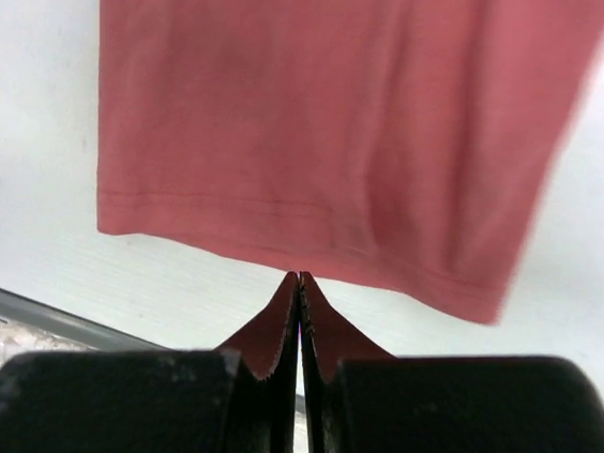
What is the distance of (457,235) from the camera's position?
212 mm

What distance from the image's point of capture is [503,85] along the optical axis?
0.19 metres

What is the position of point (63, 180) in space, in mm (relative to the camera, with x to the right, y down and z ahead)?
(-131, -25, 230)

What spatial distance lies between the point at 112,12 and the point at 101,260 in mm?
134

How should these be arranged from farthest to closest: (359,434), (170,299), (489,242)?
(170,299), (489,242), (359,434)

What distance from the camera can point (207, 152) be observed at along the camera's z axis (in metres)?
0.22

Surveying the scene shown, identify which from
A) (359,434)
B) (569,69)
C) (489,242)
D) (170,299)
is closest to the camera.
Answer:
(359,434)

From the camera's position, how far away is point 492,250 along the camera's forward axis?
219mm

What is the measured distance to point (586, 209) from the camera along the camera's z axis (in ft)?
0.69

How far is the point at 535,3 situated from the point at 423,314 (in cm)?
16.2

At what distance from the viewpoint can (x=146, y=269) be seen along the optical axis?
246 mm

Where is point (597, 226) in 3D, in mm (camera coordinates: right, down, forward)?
(152, 0, 214)

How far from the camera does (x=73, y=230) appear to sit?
0.789 ft

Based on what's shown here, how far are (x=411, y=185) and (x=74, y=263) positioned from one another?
198 mm

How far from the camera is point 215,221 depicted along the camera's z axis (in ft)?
0.76

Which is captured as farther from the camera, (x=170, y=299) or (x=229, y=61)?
(x=170, y=299)

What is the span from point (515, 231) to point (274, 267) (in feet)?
0.42

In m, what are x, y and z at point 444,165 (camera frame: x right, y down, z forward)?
(0.069, -0.029, 0.201)

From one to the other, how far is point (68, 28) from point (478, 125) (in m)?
0.20

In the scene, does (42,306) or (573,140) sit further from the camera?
(42,306)

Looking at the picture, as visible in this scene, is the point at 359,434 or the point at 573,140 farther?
the point at 573,140

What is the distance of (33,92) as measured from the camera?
213 millimetres

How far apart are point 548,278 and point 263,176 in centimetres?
16.3
